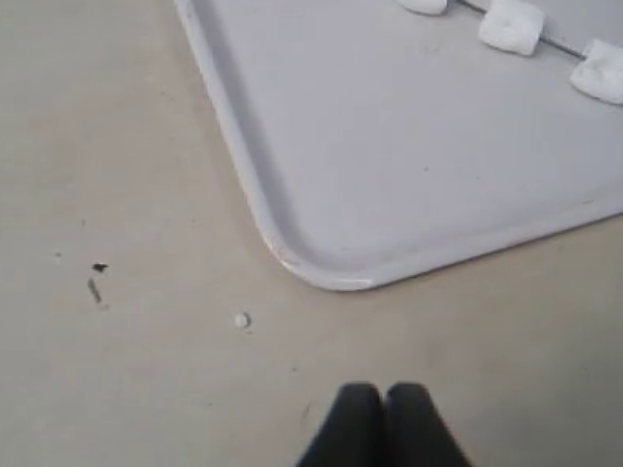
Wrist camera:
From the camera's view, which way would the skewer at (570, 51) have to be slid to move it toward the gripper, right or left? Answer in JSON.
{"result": "left"}
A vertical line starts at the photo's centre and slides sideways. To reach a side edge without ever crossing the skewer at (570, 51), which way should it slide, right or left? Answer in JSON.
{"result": "left"}
